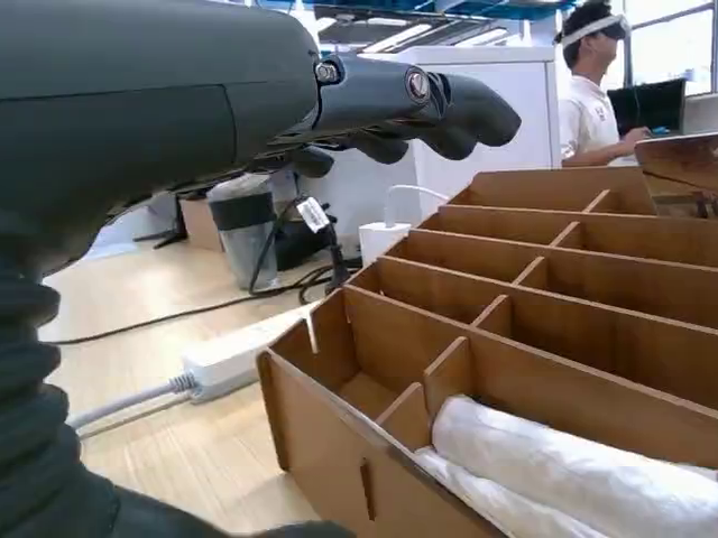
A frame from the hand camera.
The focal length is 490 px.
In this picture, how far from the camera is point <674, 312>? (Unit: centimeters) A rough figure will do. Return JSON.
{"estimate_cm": 15}
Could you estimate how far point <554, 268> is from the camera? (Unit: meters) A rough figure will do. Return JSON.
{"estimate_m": 0.19}
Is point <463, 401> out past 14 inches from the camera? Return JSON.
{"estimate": false}
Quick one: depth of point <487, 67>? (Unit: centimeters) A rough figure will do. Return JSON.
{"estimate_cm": 49}
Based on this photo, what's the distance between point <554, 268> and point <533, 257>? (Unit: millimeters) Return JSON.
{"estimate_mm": 11}
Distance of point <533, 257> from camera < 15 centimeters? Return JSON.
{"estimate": false}
